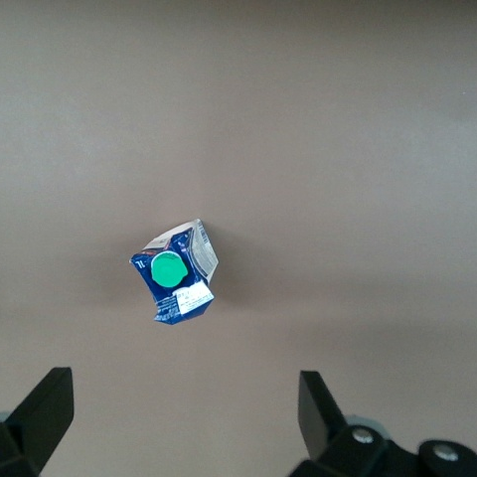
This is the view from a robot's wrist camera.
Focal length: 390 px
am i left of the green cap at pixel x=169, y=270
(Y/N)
N
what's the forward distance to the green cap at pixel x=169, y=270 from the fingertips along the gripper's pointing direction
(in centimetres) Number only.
22.8
